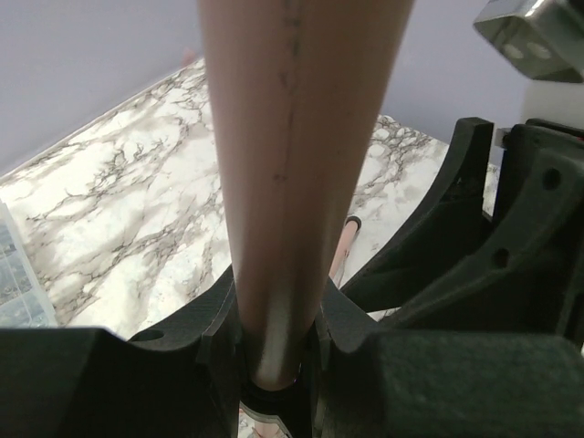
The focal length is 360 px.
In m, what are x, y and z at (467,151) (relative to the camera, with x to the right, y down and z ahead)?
(0.085, -0.035, 0.174)

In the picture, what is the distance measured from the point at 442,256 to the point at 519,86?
42.7cm

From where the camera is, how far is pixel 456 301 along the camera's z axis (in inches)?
5.75

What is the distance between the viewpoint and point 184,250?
418 millimetres

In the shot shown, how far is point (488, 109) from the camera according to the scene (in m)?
0.531

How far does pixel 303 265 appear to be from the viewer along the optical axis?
66mm

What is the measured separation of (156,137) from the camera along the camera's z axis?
529 mm

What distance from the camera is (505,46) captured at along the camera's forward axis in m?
0.156

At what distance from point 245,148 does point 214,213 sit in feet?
1.368

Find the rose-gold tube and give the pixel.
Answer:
(292,182)

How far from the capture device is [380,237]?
0.452 meters

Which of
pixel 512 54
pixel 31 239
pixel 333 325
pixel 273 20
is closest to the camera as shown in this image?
pixel 273 20

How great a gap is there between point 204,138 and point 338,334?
0.509 meters

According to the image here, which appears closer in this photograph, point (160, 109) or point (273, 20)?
point (273, 20)

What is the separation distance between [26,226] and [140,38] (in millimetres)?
331

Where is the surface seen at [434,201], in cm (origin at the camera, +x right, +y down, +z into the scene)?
(7.3, -1.2, 18.7)

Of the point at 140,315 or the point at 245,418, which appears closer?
the point at 245,418

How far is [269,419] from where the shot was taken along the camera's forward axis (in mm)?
120
